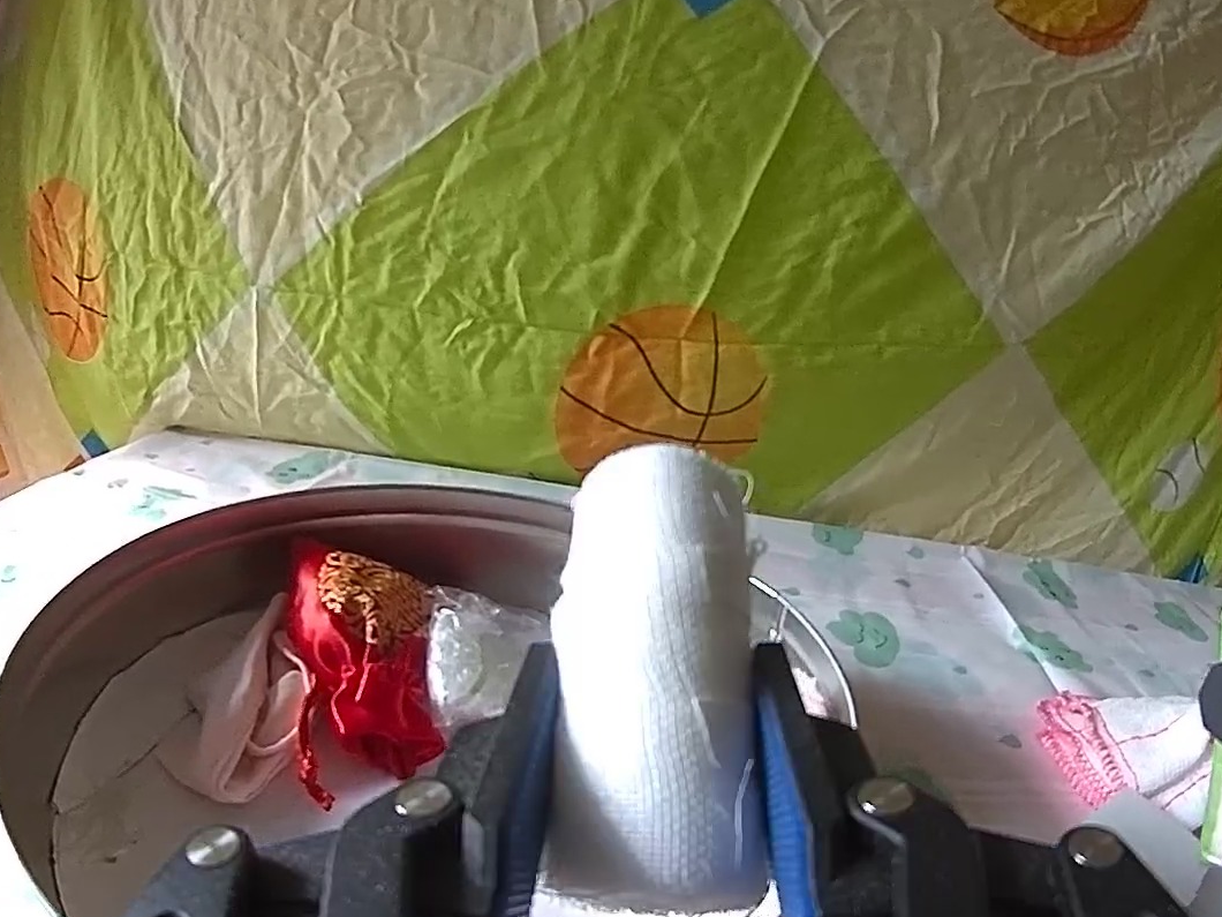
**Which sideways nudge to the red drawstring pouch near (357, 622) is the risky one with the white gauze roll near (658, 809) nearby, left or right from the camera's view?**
Right

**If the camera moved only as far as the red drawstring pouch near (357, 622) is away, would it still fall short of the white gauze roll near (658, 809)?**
No

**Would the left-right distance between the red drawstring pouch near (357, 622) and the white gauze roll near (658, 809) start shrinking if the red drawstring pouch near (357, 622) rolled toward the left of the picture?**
No

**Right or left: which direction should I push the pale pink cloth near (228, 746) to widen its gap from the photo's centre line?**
Left

